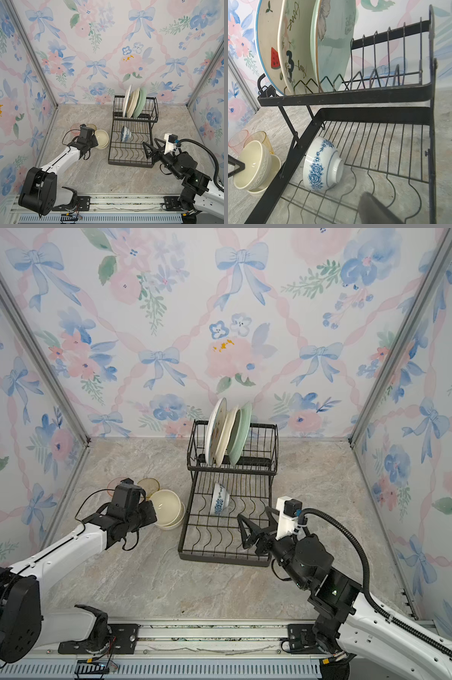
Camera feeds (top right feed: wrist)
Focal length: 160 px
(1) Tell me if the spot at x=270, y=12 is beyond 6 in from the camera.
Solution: Yes
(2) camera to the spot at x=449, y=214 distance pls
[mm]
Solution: About 334 mm
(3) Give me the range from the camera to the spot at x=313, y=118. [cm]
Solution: About 49 cm
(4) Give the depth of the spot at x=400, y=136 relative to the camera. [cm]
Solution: About 48 cm
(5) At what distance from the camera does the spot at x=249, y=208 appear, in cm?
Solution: About 37 cm
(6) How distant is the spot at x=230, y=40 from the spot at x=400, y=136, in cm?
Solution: About 80 cm
